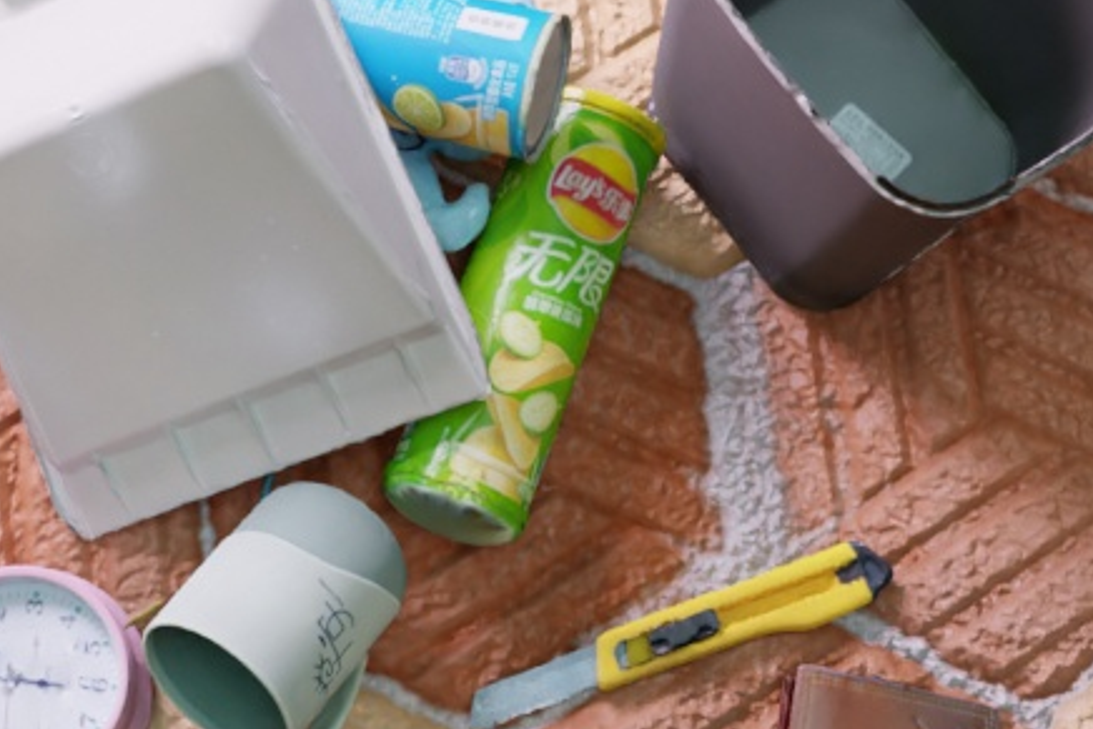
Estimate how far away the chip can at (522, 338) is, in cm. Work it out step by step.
Edges: (606, 93), (441, 537)
Real size across the line of sight ≈ 22.5 cm
Size in pixels = √((606 − 441)² + (537 − 93)²) = 474 px
Focal length ≈ 2300 px
Depth = focal length × real size / size in pixels = 2300 × 22.5 / 474 = 109.2 cm
